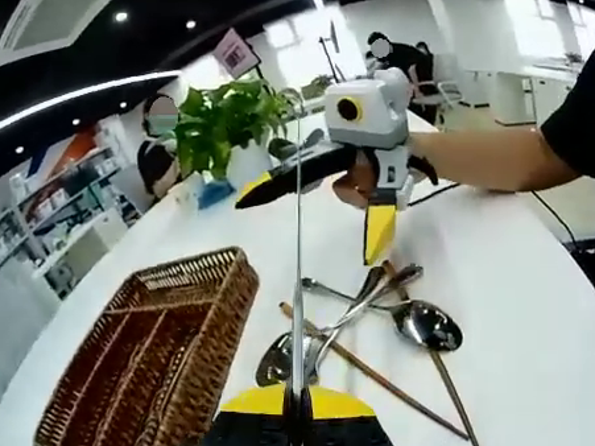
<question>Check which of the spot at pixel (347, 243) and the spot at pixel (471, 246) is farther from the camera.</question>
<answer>The spot at pixel (347, 243).</answer>
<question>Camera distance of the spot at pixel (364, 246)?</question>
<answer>192 mm.</answer>
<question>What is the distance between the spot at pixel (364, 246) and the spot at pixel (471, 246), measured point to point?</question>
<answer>169 mm.</answer>
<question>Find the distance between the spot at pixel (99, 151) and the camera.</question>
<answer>4439 mm.</answer>
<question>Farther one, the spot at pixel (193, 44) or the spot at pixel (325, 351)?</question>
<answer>The spot at pixel (193, 44).</answer>
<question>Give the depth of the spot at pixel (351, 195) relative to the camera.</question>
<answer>308 mm.</answer>
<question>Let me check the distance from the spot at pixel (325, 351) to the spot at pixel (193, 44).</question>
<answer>5373 mm.</answer>
